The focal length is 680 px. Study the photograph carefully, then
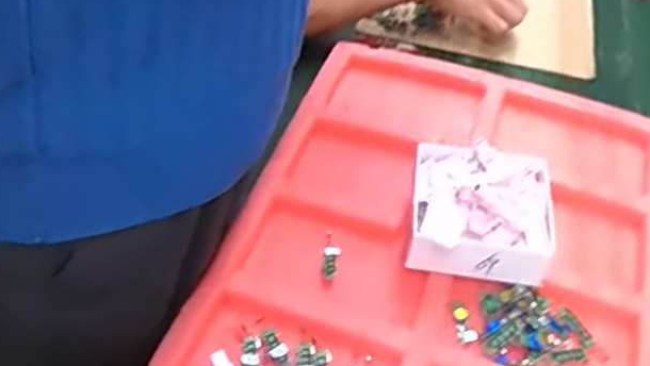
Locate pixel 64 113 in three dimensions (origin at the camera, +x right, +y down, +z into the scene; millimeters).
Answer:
(-137, -37, 359)

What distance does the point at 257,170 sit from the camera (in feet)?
2.047

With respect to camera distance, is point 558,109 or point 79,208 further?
point 558,109

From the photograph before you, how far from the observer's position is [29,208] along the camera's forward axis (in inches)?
15.19

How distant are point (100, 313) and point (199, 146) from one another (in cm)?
15.2

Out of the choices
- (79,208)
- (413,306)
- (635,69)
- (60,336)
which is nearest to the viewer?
(79,208)

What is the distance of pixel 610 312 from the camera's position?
0.563m

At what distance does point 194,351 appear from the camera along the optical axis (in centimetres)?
51.0

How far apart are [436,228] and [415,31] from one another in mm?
405

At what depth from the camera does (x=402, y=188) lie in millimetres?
624

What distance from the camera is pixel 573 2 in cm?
94.7

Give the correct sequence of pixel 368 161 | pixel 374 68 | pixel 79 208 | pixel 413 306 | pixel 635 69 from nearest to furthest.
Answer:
pixel 79 208
pixel 413 306
pixel 368 161
pixel 374 68
pixel 635 69

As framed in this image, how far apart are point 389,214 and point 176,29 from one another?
29.9 centimetres

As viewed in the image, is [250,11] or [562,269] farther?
[562,269]

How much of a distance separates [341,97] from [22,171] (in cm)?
39.8

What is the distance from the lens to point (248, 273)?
568mm

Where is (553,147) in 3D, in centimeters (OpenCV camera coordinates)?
(22.7, -3.5, 67.8)

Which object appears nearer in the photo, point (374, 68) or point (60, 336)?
point (60, 336)

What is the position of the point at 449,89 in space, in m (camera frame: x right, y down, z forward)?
(0.132, -0.099, 0.725)

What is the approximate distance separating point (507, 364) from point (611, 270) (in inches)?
5.55

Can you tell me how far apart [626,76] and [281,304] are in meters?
0.554

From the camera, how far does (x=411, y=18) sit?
0.882m

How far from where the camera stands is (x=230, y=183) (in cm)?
45.8
